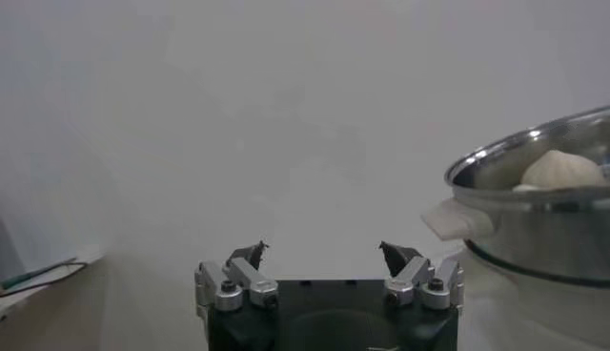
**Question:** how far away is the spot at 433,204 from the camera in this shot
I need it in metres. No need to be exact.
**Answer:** 0.63 metres

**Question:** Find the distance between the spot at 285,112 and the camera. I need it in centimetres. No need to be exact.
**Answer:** 61 centimetres

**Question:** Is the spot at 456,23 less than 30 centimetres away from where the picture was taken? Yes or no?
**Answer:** no

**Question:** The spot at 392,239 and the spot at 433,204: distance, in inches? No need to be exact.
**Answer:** 4 inches

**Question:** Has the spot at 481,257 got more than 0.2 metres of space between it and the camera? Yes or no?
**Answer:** yes

